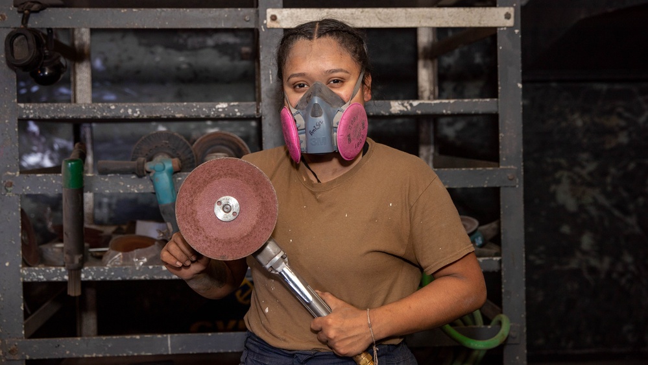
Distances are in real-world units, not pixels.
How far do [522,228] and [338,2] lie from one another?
128cm

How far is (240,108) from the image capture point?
6.77 feet

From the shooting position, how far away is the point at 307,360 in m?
1.39

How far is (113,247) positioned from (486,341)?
1.52 m

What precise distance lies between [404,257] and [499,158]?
890 millimetres

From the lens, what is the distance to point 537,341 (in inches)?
139

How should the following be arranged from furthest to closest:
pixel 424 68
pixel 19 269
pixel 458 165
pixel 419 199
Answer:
pixel 424 68 > pixel 458 165 > pixel 19 269 > pixel 419 199

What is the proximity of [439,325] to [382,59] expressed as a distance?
228 cm

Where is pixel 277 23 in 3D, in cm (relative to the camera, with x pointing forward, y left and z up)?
(199, 17, 57)

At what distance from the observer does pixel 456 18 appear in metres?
2.03

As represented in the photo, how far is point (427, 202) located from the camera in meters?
1.37

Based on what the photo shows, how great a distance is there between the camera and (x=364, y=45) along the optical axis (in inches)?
60.7

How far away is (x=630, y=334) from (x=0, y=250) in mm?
3542

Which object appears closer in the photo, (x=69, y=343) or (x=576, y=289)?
(x=69, y=343)

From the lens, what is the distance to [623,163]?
11.5ft

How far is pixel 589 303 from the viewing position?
3521 mm

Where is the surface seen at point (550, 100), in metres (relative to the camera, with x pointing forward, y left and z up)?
(3.44, -1.41, 0.51)

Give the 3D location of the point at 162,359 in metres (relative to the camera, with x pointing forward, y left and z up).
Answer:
(2.72, 0.80, -0.87)

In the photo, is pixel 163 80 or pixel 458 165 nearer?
pixel 458 165

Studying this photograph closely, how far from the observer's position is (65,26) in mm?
1967

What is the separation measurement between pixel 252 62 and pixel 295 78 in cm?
201

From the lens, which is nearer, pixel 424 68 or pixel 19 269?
pixel 19 269

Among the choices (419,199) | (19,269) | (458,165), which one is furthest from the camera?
(458,165)
